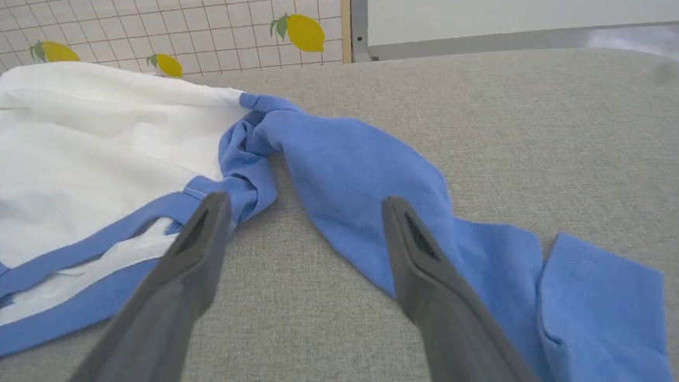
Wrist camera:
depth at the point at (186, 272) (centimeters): 7.3
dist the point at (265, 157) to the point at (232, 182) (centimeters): 3.6
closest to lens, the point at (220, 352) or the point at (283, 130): point at (220, 352)
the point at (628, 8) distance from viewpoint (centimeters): 102.6
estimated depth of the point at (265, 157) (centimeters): 24.2
